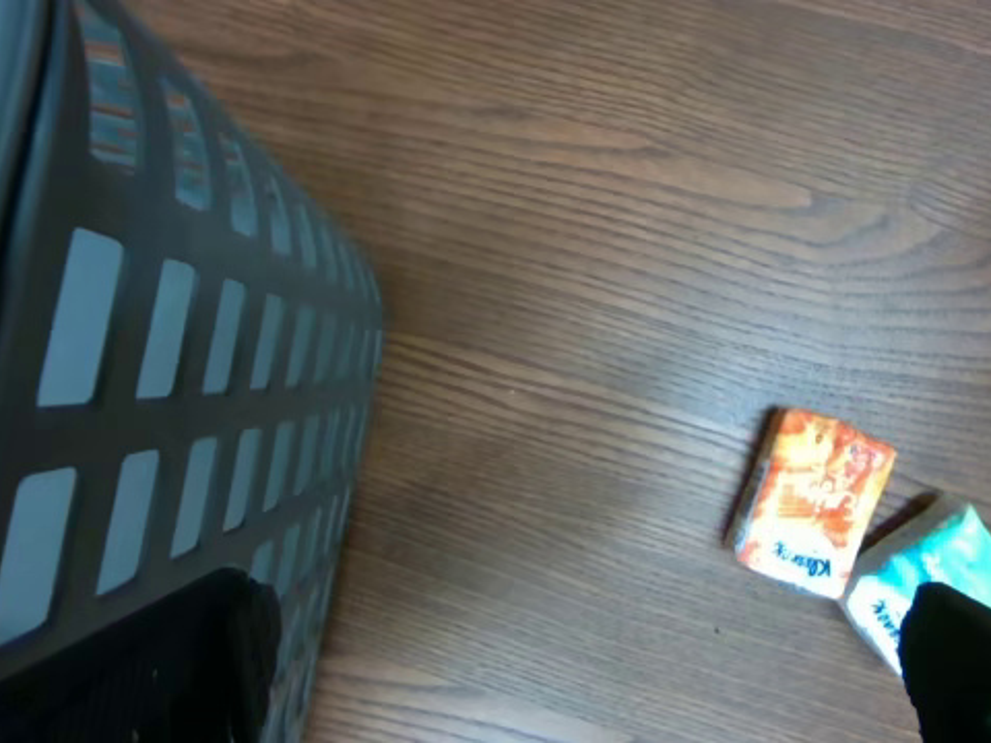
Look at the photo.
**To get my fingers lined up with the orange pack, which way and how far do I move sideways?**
right by 0.110 meters

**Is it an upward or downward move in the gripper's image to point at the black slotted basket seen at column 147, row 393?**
up

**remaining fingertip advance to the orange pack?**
0.185 meters

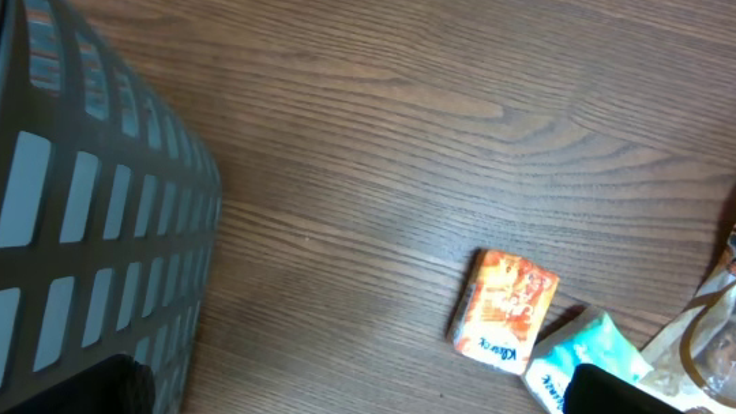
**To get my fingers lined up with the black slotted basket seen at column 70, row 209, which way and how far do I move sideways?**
left by 0.078 meters

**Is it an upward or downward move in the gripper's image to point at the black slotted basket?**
up

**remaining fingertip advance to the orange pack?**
0.179 meters

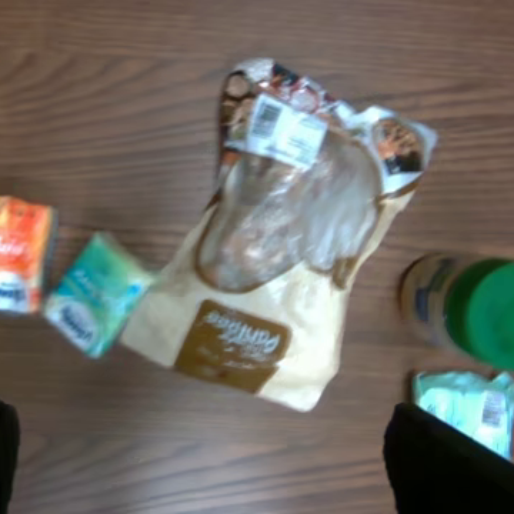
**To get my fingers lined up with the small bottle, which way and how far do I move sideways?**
right by 0.169 meters

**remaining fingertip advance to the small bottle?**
0.159 meters

